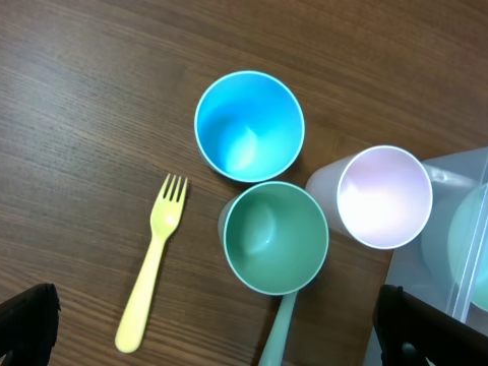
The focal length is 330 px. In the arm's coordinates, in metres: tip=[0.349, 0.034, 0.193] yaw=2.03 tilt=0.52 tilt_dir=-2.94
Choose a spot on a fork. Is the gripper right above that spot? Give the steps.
Fork: at (169, 203)
Spot straight below the gripper: (184, 230)
Error right in the image ≈ -0.014 m
Error up in the image ≈ 0.025 m
Image right, in the arm's axes = (cos(yaw), sin(yaw)) = (cos(2.03), sin(2.03)) = (-0.443, 0.896)
Image up, in the arm's axes = (-sin(yaw), cos(yaw)) = (-0.896, -0.443)
Move = error right · image right + error up · image up = -0.014 · (-0.443, 0.896) + 0.025 · (-0.896, -0.443) = (-0.016, -0.024) m
New position = tip + move = (0.349, 0.034) + (-0.016, -0.024) = (0.333, 0.010) m
Distance to move = √((-0.016)² + (-0.024)²) = 0.029 m
Lined up (within 0.02 m)? 0.029 ≥ 0.02, so no
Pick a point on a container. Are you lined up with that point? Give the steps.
Container: at (469, 174)
Spot straight below the gripper: (184, 230)
Error right in the image ≈ 0.223 m
Error up in the image ≈ 0.050 m
Image right, in the arm's axes = (cos(yaw), sin(yaw)) = (cos(2.03), sin(2.03)) = (-0.443, 0.896)
Image up, in the arm's axes = (-sin(yaw), cos(yaw)) = (-0.896, -0.443)
Move = error right · image right + error up · image up = 0.223 · (-0.443, 0.896) + 0.050 · (-0.896, -0.443) = (-0.144, 0.178) m
New position = tip + move = (0.349, 0.034) + (-0.144, 0.178) = (0.205, 0.212) m
Distance to move = √((-0.144)² + 0.178²) = 0.229 m
Lined up (within 0.02 m)? 0.229 ≥ 0.02, so no
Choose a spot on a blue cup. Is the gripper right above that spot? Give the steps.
Blue cup: at (250, 127)
Spot straight below the gripper: (184, 230)
Error right in the image ≈ 0.060 m
Error up in the image ≈ 0.096 m
Image right, in the arm's axes = (cos(yaw), sin(yaw)) = (cos(2.03), sin(2.03)) = (-0.443, 0.896)
Image up, in the arm's axes = (-sin(yaw), cos(yaw)) = (-0.896, -0.443)
Move = error right · image right + error up · image up = 0.060 · (-0.443, 0.896) + 0.096 · (-0.896, -0.443) = (-0.113, 0.011) m
New position = tip + move = (0.349, 0.034) + (-0.113, 0.011) = (0.236, 0.045) m
Distance to move = √((-0.113)² + 0.011²) = 0.114 m
Lined up (within 0.02 m)? 0.114 ≥ 0.02, so no
